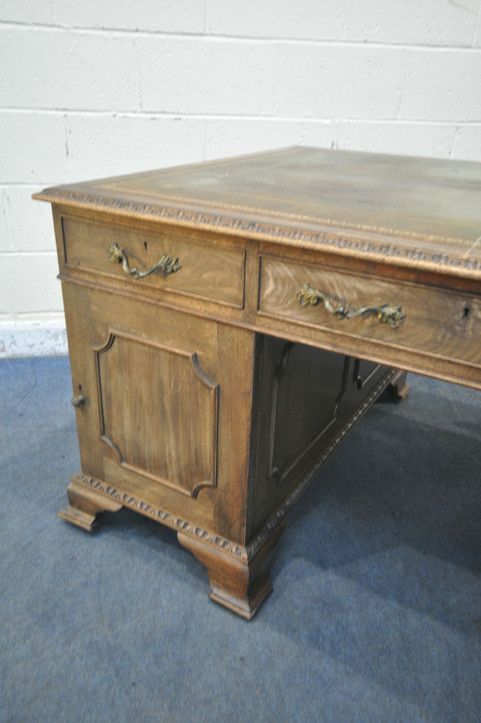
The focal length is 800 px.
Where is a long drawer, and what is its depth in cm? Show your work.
Pixel: (148, 253)
Edges: (64, 239), (243, 280)
Span in the image = sqrt((243 - 64)^2 + (280 - 239)^2) = 184 px
Physical span ≈ 33.9 cm
Depth = focal length * physical span / span in the image = 800 * 33.9 / 184 = 147.4 cm
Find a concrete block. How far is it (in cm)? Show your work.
Pixel: (206, 76)
Edges: (138, 70), (273, 79)
Span in the image = sqrt((273 - 138)^2 + (79 - 70)^2) = 135 px
Physical span ≈ 40.2 cm
Depth = focal length * physical span / span in the image = 800 * 40.2 / 135 = 238.2 cm
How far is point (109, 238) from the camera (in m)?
1.520
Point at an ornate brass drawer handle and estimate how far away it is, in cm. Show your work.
Pixel: (345, 312)
Edges: (295, 295), (404, 318)
Span in the image = sqrt((404 - 295)^2 + (318 - 295)^2) = 111 px
Physical span ≈ 18.0 cm
Depth = focal length * physical span / span in the image = 800 * 18.0 / 111 = 129.7 cm
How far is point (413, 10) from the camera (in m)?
2.341
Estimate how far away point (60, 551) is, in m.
1.758
